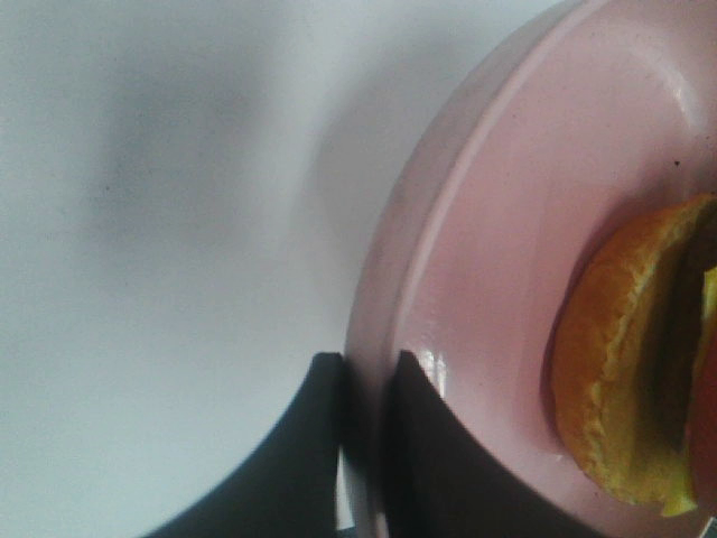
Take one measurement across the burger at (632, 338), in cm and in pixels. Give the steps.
Real size ~ 8.2 cm
Endpoints: (632, 220), (632, 503)
Apparent size = 503 - 220 = 283 px
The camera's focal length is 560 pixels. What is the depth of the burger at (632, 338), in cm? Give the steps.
Distance from the camera = focal length * real size / apparent size = 560 * 8.2 / 283 = 16.2 cm
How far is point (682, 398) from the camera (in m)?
0.161
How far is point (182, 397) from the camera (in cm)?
18.5
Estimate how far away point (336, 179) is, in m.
0.207
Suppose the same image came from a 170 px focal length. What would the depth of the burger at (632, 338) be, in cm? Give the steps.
Distance from the camera = focal length * real size / apparent size = 170 * 8.2 / 283 = 4.9 cm
